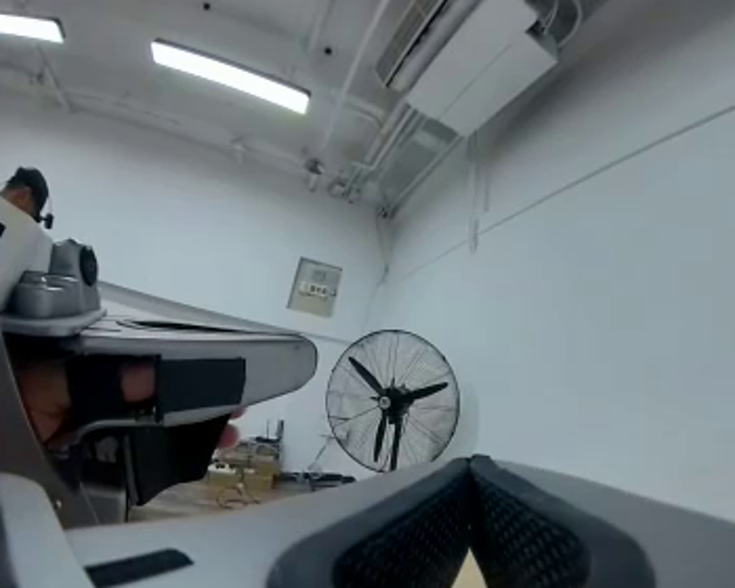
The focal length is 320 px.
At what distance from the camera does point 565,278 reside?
1.071 meters

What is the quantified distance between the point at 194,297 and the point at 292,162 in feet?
5.047

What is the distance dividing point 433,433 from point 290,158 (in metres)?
2.715

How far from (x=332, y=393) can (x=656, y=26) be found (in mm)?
2495

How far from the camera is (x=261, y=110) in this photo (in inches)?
105.23

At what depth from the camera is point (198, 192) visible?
9.989ft

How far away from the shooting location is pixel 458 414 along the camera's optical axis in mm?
1415

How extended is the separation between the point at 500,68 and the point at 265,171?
2.564m

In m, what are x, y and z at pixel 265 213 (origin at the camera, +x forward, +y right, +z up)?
(3.208, -1.023, 0.783)

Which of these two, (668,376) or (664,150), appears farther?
(664,150)

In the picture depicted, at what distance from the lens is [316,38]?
2.007 metres

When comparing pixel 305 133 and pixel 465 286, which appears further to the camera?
pixel 305 133

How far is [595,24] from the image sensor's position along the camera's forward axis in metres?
1.146

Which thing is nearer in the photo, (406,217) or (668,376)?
(668,376)

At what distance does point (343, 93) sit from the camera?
2005 mm

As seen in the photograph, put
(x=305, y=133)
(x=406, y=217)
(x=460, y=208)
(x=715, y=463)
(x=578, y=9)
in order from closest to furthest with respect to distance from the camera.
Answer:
(x=715, y=463) → (x=578, y=9) → (x=460, y=208) → (x=305, y=133) → (x=406, y=217)

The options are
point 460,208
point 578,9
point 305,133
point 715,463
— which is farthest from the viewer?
point 305,133

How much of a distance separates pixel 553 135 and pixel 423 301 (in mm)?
1422

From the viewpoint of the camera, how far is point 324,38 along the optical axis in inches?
80.27

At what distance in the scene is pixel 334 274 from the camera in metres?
3.301

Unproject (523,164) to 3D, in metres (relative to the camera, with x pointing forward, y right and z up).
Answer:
(1.547, 0.836, 0.746)

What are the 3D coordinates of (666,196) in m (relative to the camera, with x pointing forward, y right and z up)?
(0.701, 0.945, 0.341)

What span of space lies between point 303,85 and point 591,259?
97.64 inches
